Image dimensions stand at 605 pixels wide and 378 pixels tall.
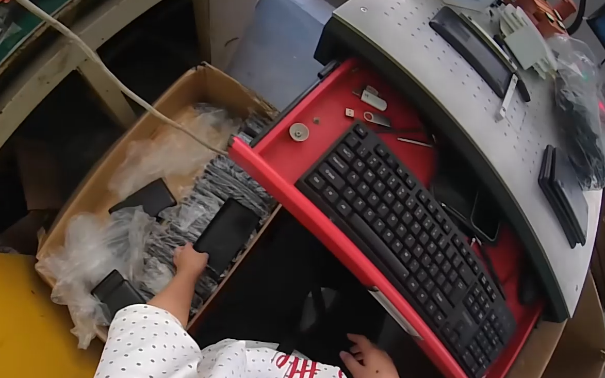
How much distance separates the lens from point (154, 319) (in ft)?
0.86

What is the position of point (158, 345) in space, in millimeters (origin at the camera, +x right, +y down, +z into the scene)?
(-120, 134, 227)

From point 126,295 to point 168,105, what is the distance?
0.48 m

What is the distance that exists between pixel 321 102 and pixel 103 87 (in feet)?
1.66

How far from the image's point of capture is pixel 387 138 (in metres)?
0.46

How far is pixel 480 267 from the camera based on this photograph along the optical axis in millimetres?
429

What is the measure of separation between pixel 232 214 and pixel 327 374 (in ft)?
1.49

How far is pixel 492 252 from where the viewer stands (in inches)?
18.19

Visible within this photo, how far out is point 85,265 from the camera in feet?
1.84

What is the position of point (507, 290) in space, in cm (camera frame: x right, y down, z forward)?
(37.7, 15.0, 45.6)

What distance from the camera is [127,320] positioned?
0.25 m

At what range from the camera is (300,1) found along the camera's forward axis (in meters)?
1.34

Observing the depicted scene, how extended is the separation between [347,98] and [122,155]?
1.695ft

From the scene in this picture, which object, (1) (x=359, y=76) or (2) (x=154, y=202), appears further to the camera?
(2) (x=154, y=202)

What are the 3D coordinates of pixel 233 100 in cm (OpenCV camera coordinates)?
(-16.4, -23.0, 77.6)

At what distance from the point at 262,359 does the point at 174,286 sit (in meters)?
0.19

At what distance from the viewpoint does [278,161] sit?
41.5 centimetres

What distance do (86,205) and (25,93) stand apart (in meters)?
0.33

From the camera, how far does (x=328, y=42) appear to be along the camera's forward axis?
1.414 ft
